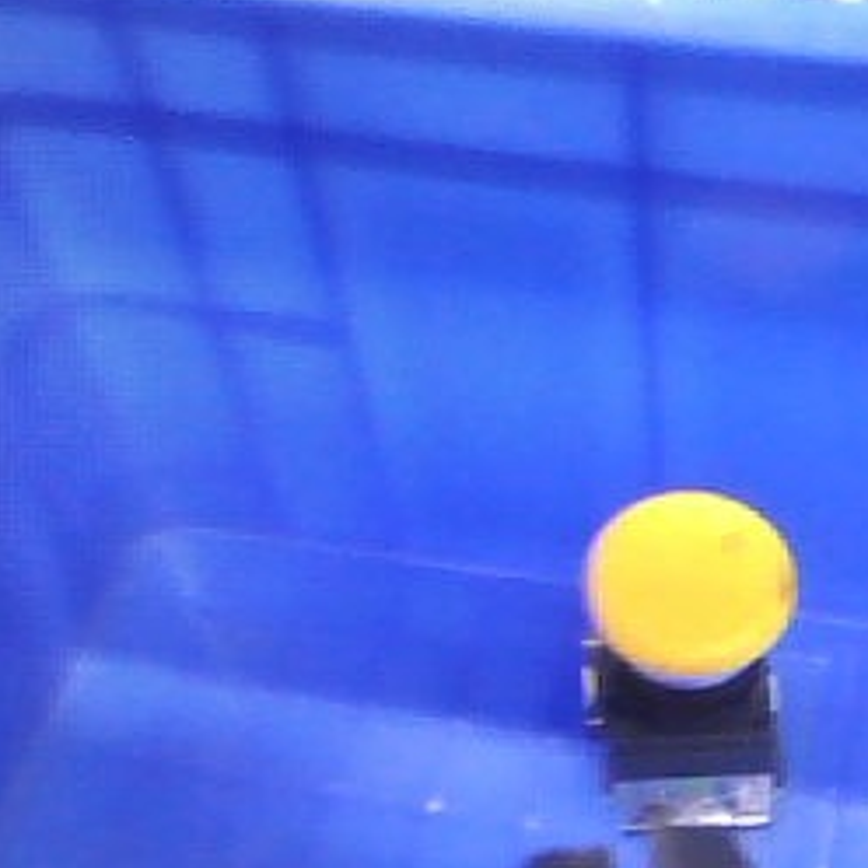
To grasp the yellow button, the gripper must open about 36mm.
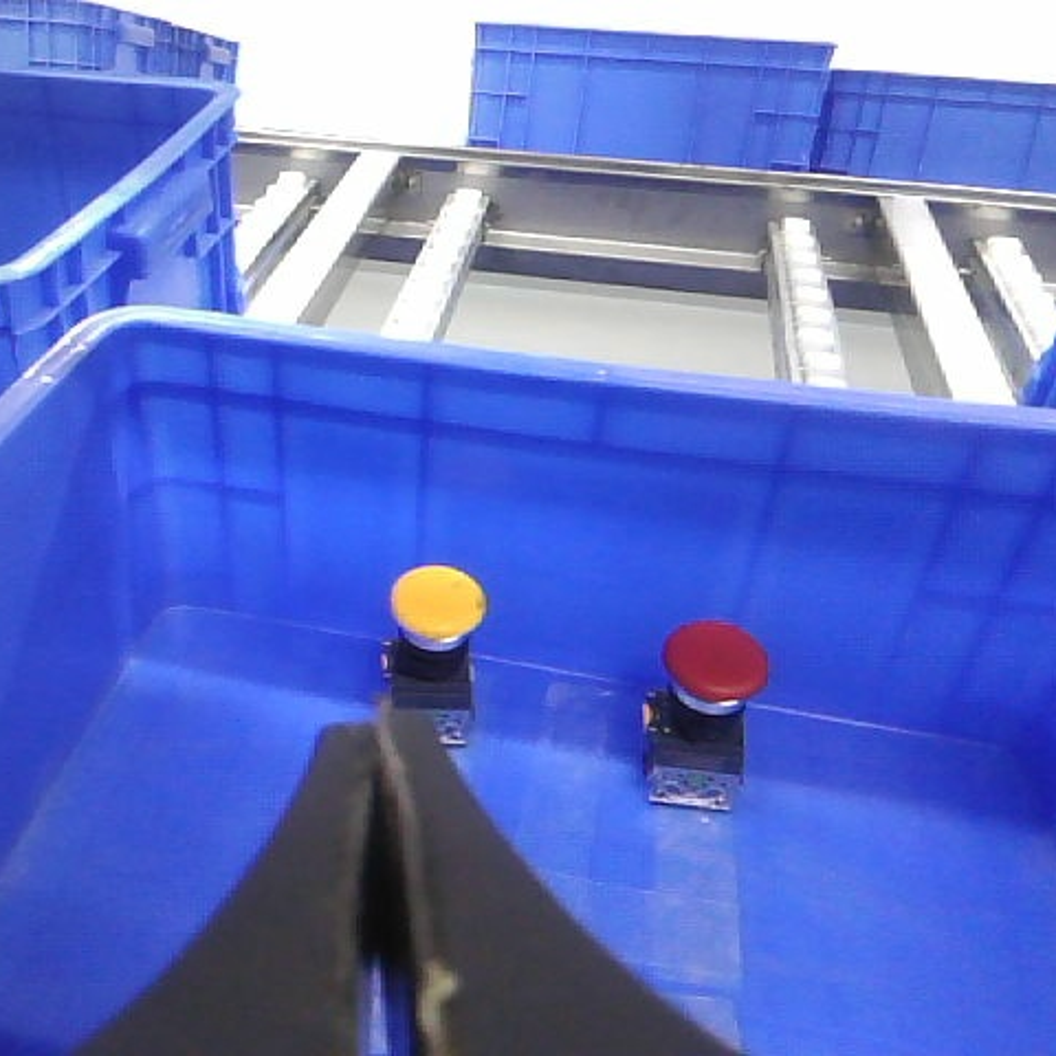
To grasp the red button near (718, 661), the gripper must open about 36mm.
